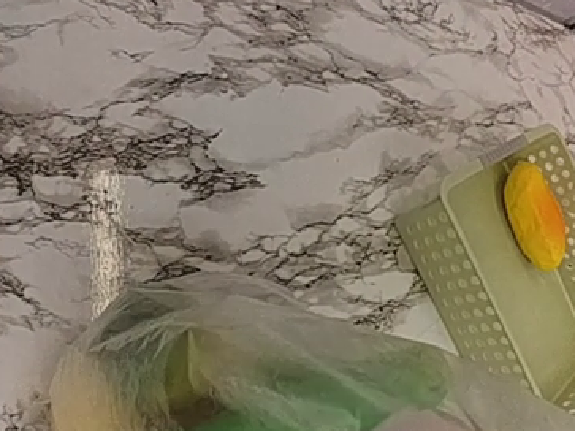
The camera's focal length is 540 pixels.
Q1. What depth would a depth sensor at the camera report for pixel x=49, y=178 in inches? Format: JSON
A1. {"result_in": 14.5}

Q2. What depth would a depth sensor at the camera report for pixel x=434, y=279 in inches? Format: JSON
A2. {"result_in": 18.3}

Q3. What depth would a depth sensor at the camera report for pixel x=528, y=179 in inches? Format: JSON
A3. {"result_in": 20.6}

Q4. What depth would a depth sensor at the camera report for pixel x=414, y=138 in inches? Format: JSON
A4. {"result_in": 20.7}

